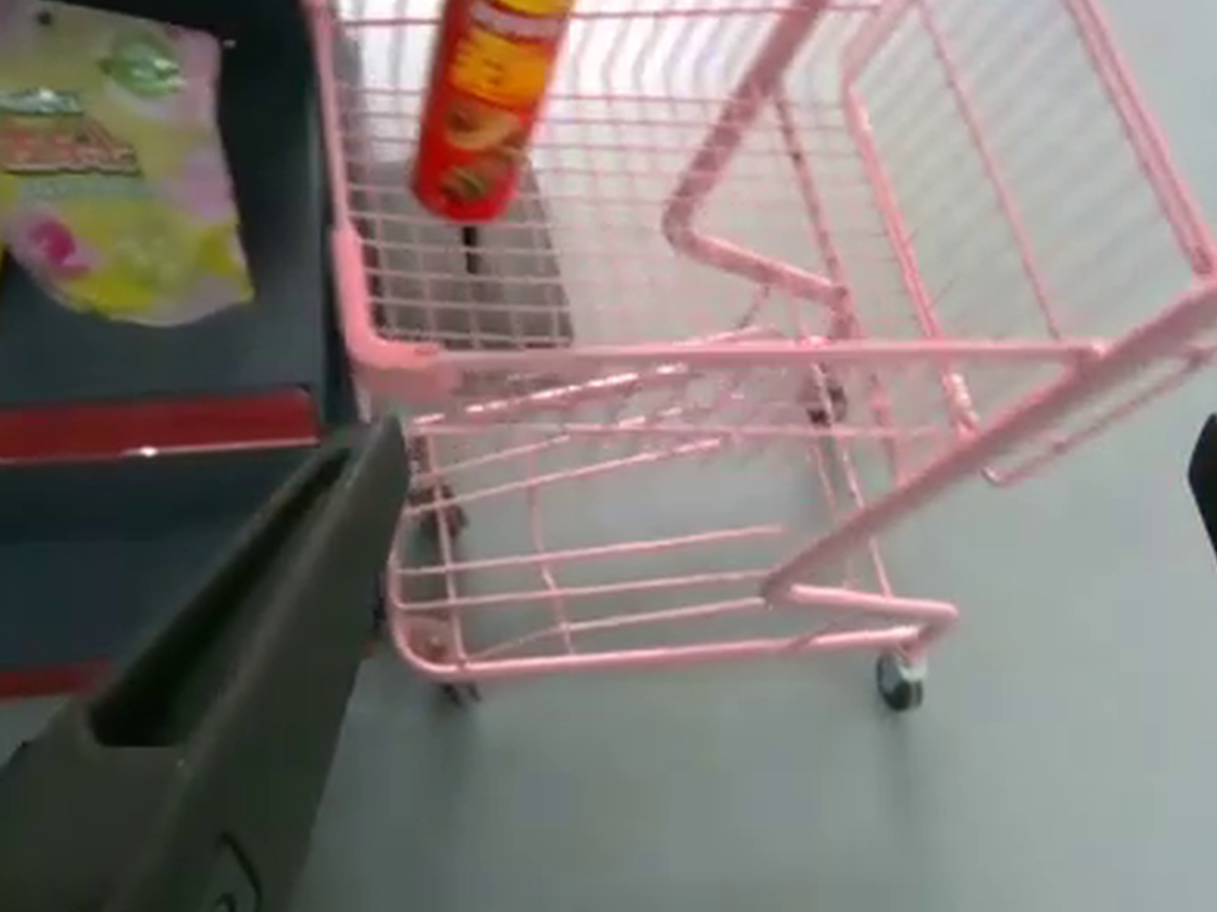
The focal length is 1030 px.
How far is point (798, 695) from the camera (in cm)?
119.8
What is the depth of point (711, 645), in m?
1.087
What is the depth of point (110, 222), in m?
0.604
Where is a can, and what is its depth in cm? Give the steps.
Pixel: (502, 70)
Edge pixels: (436, 56), (550, 78)
Apparent span = √((550 − 436)² + (78 − 56)²) = 116 px
Physical span ≈ 6.0 cm
Distance = focal length × physical span / apparent span = 1030 × 6.0 / 116 = 53.3 cm
